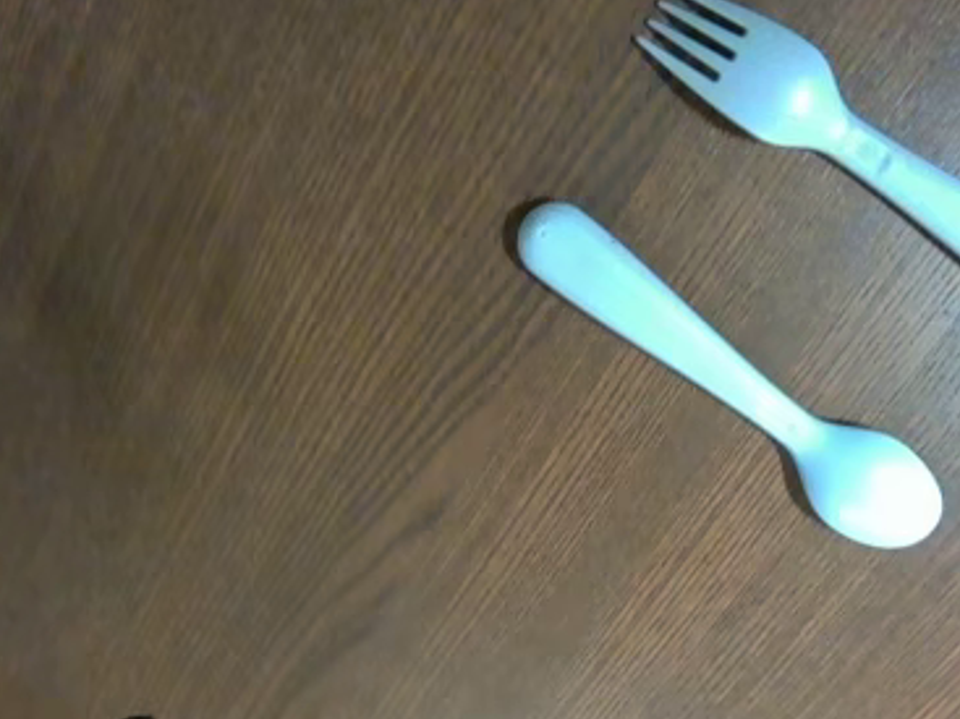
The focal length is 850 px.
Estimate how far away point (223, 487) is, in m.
0.271
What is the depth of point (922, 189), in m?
0.232
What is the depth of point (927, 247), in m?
0.243
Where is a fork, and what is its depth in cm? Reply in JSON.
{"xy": [759, 74], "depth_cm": 21.7}
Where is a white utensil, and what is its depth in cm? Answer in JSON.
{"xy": [869, 484], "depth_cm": 25.9}
